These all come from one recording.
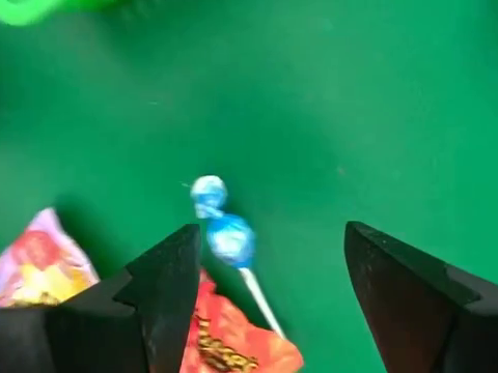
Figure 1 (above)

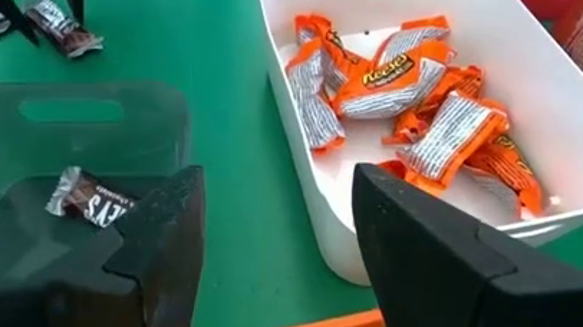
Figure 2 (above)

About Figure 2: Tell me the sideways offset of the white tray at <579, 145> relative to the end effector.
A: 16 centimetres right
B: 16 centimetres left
A
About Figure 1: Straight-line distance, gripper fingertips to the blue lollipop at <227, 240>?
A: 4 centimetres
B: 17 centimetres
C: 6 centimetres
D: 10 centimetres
A
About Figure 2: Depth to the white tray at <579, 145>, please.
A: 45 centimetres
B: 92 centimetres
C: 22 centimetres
C
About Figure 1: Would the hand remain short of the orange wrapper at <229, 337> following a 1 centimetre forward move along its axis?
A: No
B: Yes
B
